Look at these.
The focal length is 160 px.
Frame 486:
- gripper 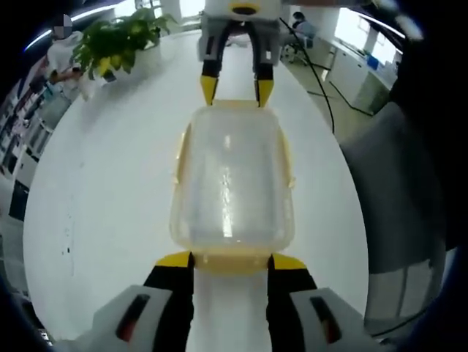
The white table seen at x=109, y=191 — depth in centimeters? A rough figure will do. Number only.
22
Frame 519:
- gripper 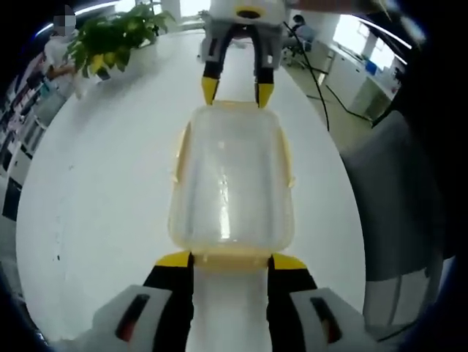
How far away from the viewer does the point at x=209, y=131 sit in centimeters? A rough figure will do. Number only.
22
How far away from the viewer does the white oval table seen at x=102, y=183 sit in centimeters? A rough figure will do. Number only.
20
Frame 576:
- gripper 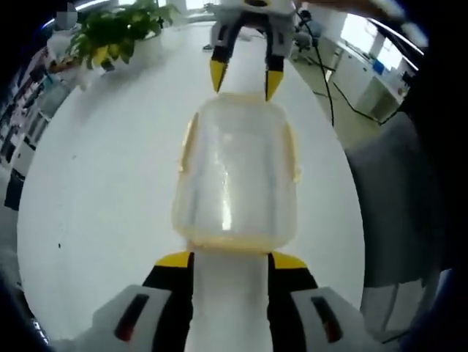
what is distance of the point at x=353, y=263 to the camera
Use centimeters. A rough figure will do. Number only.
17
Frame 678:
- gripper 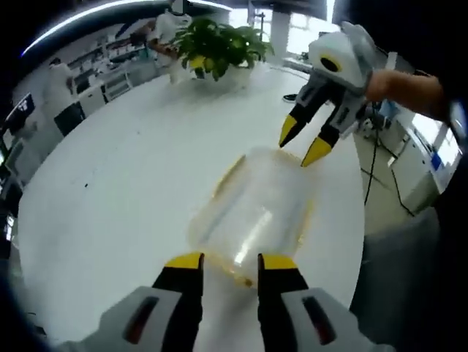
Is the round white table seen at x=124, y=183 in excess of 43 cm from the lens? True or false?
false
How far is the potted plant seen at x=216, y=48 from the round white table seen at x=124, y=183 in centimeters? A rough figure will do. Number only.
51
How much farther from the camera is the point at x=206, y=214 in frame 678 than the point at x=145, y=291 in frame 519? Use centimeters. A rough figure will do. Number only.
18
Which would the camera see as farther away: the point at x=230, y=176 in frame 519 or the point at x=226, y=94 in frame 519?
point at x=226, y=94 in frame 519
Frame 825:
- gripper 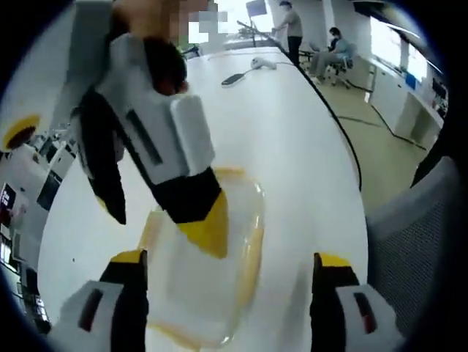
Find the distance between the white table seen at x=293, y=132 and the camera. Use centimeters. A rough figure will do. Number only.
28
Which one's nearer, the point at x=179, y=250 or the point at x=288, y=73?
point at x=179, y=250
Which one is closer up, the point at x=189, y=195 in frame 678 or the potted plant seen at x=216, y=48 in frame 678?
point at x=189, y=195 in frame 678
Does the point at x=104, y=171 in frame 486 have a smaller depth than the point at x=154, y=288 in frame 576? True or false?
false
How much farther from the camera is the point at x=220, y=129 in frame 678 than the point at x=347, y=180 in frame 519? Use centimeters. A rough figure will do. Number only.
14
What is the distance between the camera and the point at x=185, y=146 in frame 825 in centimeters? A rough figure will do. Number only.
5
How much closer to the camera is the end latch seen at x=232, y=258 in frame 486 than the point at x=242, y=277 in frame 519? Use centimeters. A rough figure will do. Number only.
6
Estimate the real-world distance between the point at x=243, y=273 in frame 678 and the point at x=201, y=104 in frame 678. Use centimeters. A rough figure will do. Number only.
50
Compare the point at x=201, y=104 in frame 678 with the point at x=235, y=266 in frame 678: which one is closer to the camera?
point at x=235, y=266 in frame 678
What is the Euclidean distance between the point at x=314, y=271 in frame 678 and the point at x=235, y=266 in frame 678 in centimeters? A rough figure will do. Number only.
12
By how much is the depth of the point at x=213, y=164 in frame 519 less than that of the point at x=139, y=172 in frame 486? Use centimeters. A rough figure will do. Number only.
3
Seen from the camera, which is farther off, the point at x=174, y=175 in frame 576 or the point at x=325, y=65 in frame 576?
point at x=325, y=65 in frame 576
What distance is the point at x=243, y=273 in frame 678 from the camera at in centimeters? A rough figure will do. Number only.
18
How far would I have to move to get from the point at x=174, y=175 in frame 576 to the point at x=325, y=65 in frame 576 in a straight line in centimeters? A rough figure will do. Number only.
369
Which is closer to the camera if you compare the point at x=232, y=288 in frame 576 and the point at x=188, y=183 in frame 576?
point at x=232, y=288 in frame 576
